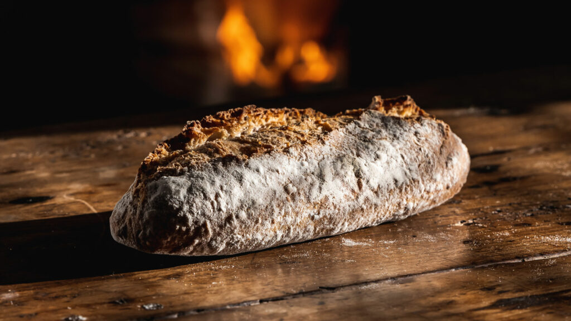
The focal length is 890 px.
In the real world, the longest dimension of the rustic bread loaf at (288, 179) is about 11 in.
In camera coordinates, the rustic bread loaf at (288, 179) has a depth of 26 in.
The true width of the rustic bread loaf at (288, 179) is 4 in.
